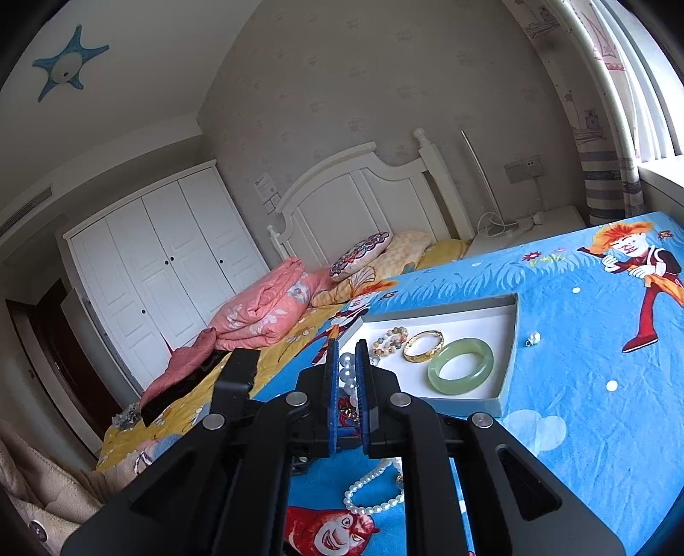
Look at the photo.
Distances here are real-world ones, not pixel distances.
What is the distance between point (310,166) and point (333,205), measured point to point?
0.32 m
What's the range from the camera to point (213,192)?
2.27 m
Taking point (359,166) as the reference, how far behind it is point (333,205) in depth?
0.26 m
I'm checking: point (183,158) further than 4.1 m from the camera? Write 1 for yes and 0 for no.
0
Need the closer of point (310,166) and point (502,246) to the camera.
Point (502,246)
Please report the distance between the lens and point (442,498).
0.04 m
